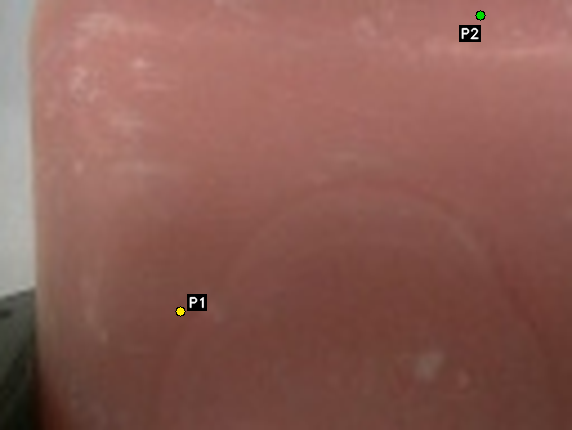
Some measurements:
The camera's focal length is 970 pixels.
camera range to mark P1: 6.6 centimeters.
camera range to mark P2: 6.7 centimeters.
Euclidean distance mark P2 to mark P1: 2.8 centimeters.
